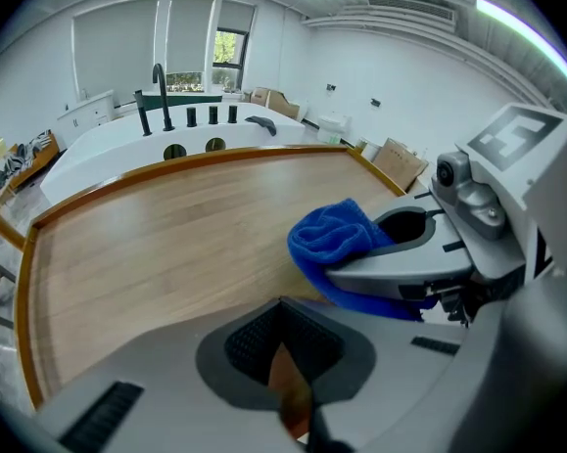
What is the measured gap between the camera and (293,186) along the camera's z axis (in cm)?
21.1

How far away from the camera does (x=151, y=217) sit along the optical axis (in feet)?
0.422

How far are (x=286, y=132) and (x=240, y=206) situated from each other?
0.867 m

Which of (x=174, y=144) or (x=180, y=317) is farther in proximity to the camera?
(x=174, y=144)

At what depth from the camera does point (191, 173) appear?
182 mm

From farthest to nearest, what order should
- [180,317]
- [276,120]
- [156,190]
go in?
[276,120], [156,190], [180,317]

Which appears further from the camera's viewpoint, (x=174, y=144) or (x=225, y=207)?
(x=174, y=144)

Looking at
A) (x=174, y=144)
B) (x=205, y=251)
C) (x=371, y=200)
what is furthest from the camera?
(x=174, y=144)

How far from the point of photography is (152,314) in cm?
8.1

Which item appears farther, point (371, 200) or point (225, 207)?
point (371, 200)

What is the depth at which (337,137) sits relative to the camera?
8.372ft

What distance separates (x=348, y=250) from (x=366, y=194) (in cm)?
20.1

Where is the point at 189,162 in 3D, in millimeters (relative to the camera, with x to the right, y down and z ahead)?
(-136, -93, 184)

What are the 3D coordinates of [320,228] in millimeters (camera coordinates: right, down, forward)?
(30, 2, 117)

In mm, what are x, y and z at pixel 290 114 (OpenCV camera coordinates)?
(152, -2244, 2564)

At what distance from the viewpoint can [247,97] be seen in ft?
8.074

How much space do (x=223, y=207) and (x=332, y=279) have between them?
13.3cm

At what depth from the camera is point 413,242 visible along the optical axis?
0.254ft

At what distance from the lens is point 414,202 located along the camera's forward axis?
103 mm

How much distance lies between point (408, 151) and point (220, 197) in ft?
7.953

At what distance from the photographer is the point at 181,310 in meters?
0.091

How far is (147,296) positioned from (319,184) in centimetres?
25.5

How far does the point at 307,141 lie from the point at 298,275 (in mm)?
2741
